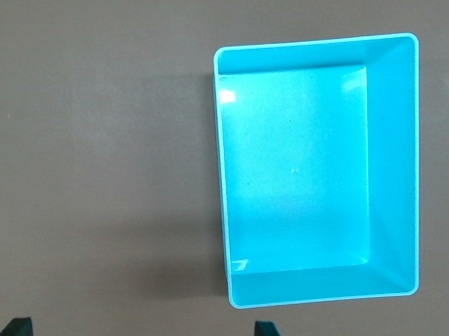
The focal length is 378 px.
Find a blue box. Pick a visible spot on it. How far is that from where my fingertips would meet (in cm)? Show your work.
Where the fingertips would meet: pixel (147, 330), depth ≈ 16.4 cm
Blue box: pixel (393, 157), depth ≈ 49.6 cm
Ahead = object depth - fingertip depth = 49.6 - 16.4 = 33.2 cm
Right of the fingertips ≈ 30.5 cm
Down from the fingertips ≈ -10.8 cm
Total distance = sqrt(ahead^2 + right^2 + down^2) = sqrt(33.2^2 + 30.5^2 + (-10.8)^2) = 46.4 cm
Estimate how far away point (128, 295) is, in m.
0.574
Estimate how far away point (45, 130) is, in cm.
54.5
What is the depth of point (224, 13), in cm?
52.6
